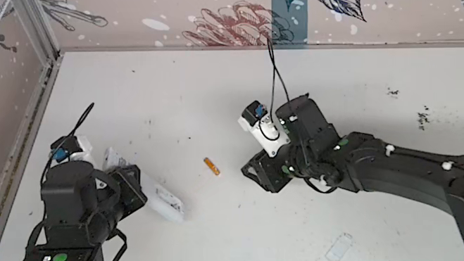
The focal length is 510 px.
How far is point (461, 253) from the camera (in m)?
0.567
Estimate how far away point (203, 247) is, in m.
0.926
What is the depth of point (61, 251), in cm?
60.2
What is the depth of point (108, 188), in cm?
73.8
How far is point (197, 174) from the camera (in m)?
1.025
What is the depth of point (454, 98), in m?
1.142
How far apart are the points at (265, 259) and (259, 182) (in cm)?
14.1
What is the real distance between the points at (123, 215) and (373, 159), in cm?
37.3
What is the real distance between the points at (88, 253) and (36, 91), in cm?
75.8
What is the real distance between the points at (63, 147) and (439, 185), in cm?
51.4
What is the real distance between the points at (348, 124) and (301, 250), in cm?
33.0
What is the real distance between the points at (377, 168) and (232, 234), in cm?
37.7
